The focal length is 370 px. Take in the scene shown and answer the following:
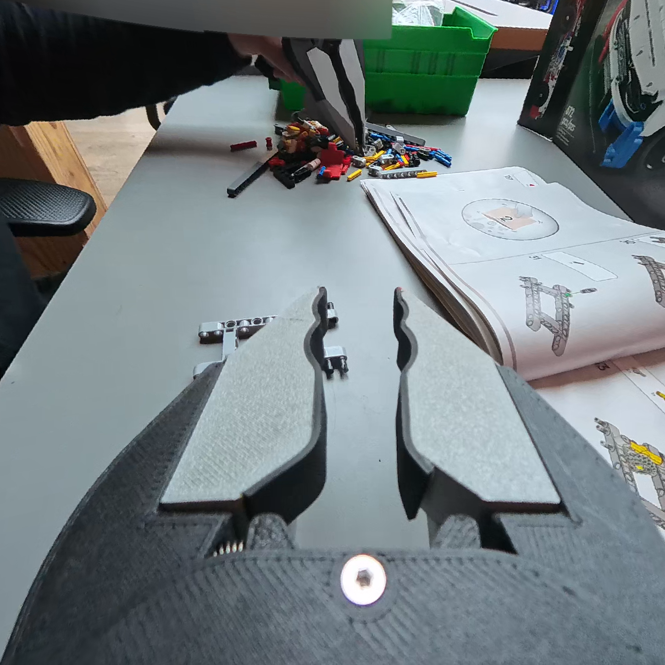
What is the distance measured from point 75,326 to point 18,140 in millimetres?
791

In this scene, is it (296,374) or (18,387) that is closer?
(296,374)

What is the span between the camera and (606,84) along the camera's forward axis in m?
0.365

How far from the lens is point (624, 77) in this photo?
1.117 ft

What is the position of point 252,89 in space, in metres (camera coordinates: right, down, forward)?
(-0.126, -0.389, 0.597)

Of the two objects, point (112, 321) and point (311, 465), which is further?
point (112, 321)

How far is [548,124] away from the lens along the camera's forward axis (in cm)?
46.2

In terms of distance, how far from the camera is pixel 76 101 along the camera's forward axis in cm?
42.1

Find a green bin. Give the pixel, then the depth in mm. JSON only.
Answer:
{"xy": [426, 71], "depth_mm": 482}

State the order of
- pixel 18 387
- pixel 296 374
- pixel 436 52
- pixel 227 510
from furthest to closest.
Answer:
pixel 436 52 > pixel 18 387 > pixel 296 374 > pixel 227 510

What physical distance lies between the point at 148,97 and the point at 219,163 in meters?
0.120

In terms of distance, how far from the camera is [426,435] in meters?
0.075

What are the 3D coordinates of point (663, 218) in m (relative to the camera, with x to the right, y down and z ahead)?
(0.291, -0.100, 0.299)

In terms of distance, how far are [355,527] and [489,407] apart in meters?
0.111

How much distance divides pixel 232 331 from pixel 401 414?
0.567ft

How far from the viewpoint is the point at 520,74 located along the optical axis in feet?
2.425

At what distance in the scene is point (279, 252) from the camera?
0.300 metres

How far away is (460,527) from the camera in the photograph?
58 millimetres

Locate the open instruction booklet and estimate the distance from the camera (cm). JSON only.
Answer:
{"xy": [541, 248], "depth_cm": 27.6}
